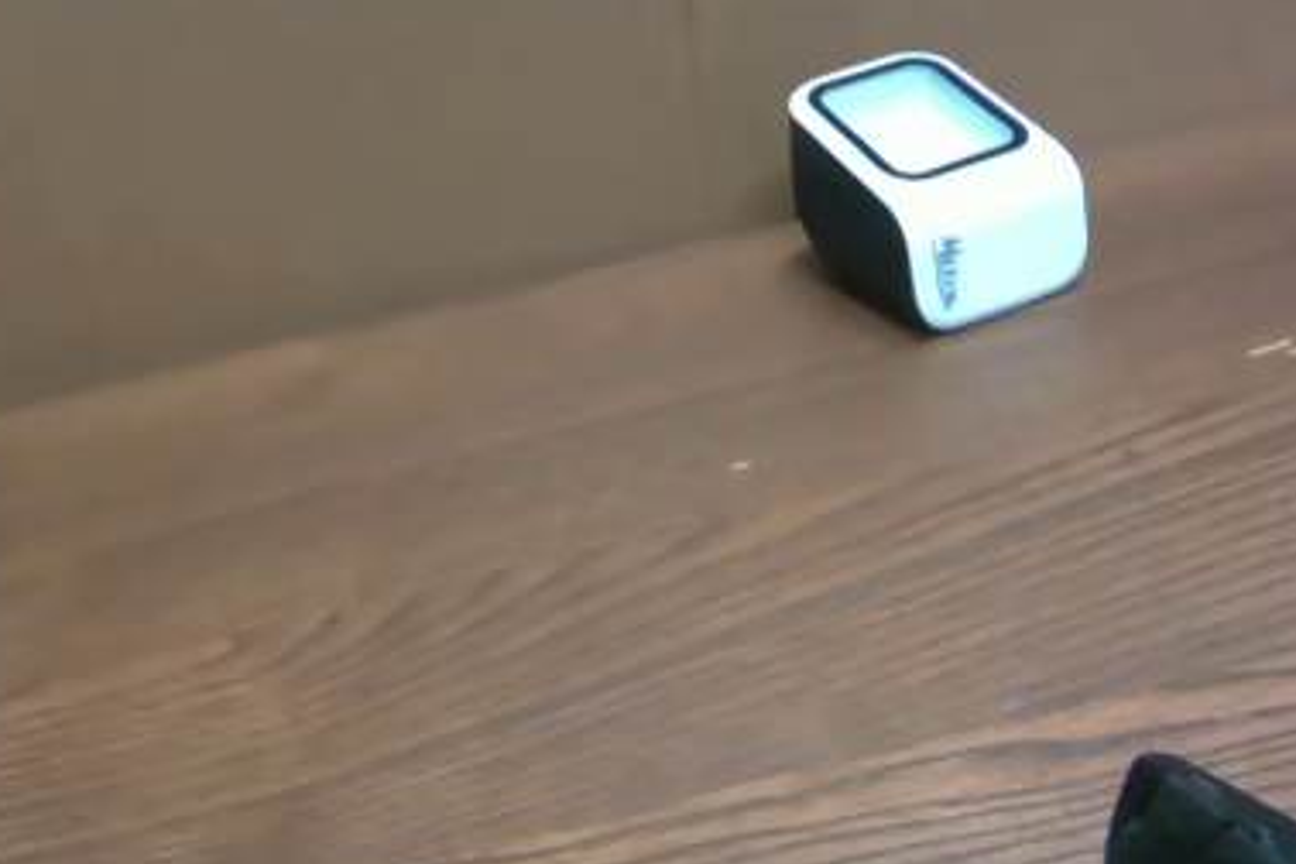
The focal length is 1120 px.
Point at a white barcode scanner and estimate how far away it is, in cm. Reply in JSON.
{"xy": [937, 190], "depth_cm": 46.1}
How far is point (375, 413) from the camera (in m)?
0.523
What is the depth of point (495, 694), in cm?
34.7
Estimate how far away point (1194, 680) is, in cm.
29.7
